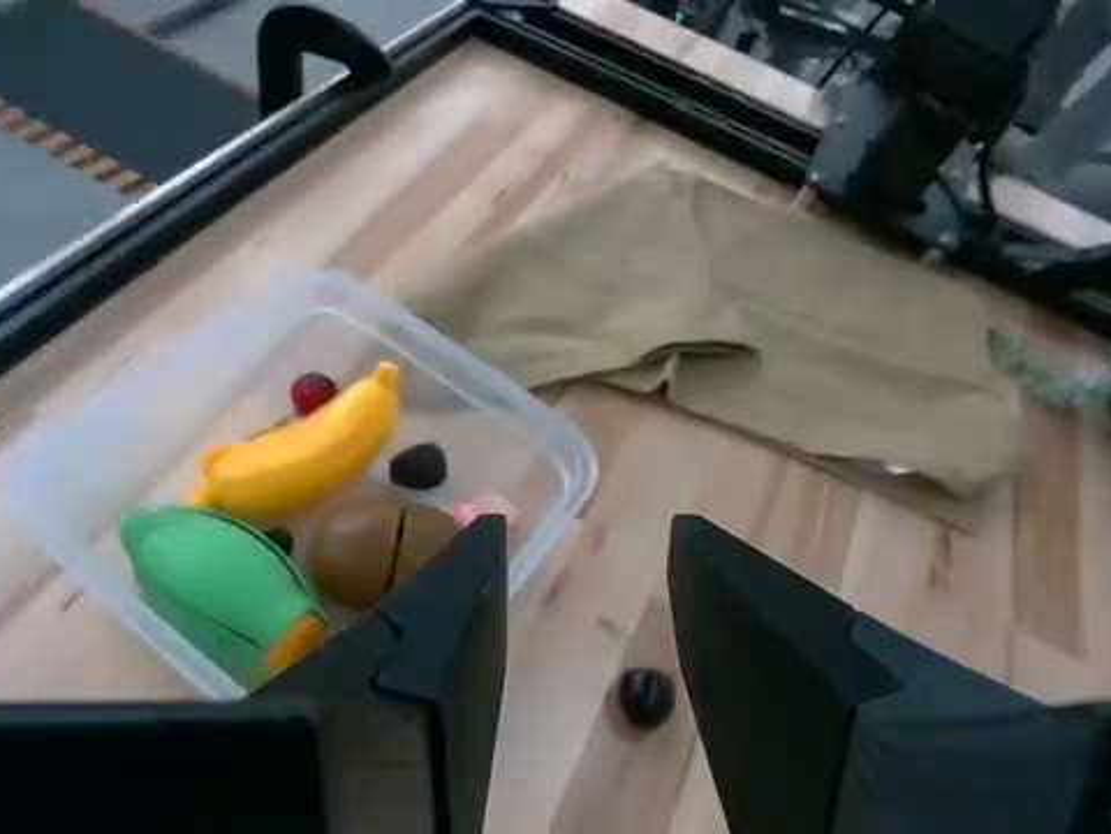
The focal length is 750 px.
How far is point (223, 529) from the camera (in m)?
0.288
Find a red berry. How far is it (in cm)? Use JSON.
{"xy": [315, 392], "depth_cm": 35.9}
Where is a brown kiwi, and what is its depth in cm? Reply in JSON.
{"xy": [378, 550], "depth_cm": 29.2}
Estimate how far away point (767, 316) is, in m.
0.495
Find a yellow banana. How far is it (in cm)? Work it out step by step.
Pixel: (302, 448)
Endpoints: (209, 504), (399, 408)
Size in the image = √((399 - 209)² + (504 - 408)²) = 213 px
True size ≈ 9.2 cm
Depth = focal length · true size / size in the image = 750 · 9.2 / 213 = 32.4 cm
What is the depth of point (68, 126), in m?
1.724
